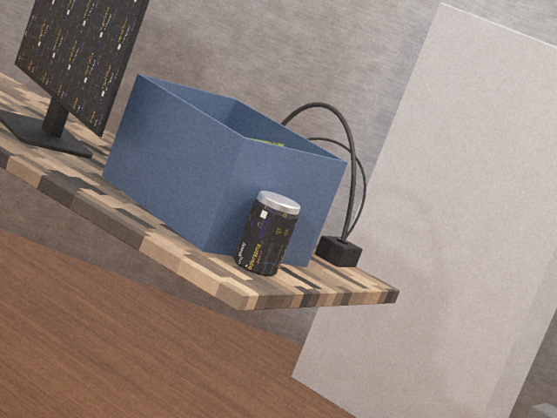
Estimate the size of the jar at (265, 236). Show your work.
Real span ≈ 14.7 cm
Edge pixels: (252, 271), (281, 195)
Apparent span = √((281 − 252)² + (271 − 195)²) = 81 px
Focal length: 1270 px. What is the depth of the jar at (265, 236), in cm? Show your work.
Distance = focal length × real span ÷ apparent span = 1270 × 14.7 ÷ 81 = 230.5 cm
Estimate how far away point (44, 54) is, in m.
2.766
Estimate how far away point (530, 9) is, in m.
4.597
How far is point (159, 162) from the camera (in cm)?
241.5
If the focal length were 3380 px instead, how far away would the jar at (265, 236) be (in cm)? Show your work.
Distance = focal length × real span ÷ apparent span = 3380 × 14.7 ÷ 81 = 613.4 cm
